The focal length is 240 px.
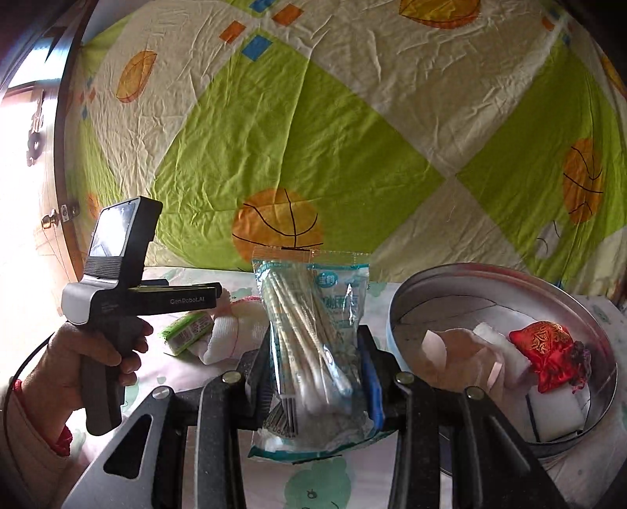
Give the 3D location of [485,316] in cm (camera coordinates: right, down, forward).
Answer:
(23.0, 6.4, 26.4)

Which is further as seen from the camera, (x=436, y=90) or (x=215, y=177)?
(x=215, y=177)

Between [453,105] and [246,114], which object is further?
[246,114]

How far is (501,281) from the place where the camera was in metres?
0.264

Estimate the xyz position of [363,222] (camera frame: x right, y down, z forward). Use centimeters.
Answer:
(6.6, -6.6, 33.0)

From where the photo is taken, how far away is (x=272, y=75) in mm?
243

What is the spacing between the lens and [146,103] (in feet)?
0.934

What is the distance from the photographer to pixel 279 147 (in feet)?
0.945

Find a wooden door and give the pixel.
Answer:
(47,219)

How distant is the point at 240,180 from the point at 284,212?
82 mm

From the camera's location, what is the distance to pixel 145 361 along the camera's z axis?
22.3 centimetres

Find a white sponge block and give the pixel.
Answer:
(556, 415)

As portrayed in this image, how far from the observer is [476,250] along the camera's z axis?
1.046 feet

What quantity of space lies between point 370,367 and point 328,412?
24mm

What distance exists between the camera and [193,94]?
0.270m

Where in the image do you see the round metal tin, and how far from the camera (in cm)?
(462, 282), 28.4 cm

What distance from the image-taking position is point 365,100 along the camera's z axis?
9.43 inches

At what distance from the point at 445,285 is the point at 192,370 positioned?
1.062 ft

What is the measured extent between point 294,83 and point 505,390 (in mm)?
425

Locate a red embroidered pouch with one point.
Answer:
[544, 352]
